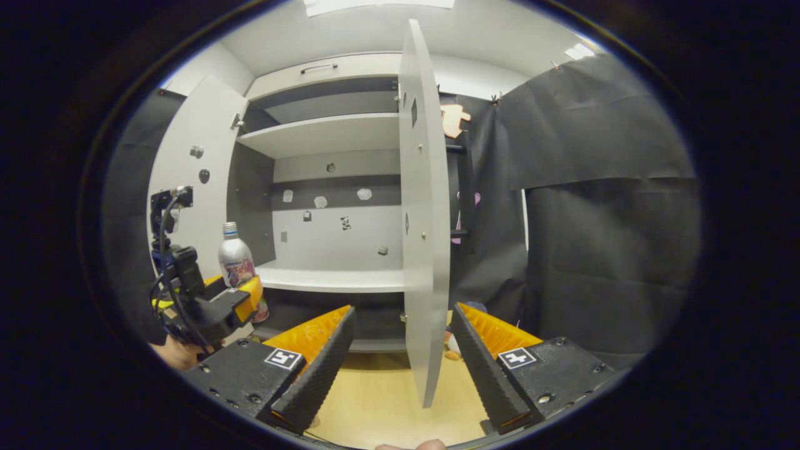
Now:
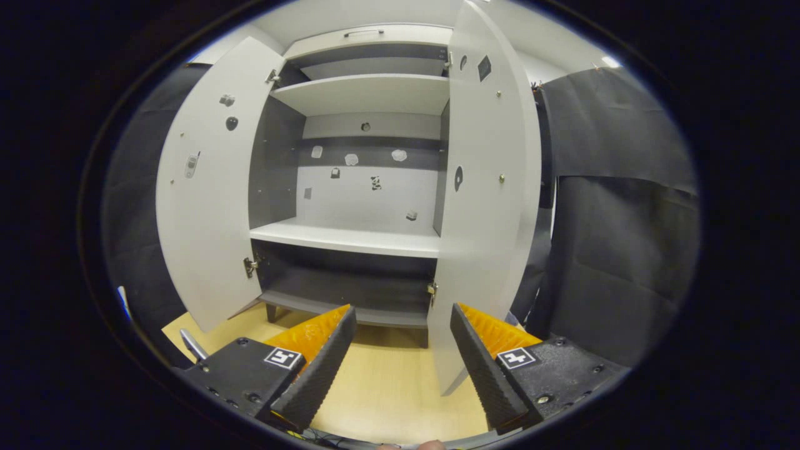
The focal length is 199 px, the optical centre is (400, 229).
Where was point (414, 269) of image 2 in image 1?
[390, 300]
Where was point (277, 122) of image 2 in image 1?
[247, 169]
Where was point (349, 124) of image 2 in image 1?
[315, 165]
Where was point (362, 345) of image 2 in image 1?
[352, 370]
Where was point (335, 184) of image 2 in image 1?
[308, 227]
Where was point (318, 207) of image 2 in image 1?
[295, 250]
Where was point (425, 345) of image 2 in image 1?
[408, 366]
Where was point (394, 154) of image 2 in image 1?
[359, 193]
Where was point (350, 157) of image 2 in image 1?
[319, 200]
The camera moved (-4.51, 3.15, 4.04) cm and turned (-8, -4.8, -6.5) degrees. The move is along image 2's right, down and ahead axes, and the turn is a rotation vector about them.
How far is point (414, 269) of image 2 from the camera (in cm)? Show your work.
Same point in image 1: (390, 300)
Lens distortion: too large to triangulate
Depth by eye ≈ 69.0 cm
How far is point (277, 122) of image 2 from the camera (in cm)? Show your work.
Same point in image 1: (247, 169)
Lens distortion: too large to triangulate
Depth by eye ≈ 41.9 cm
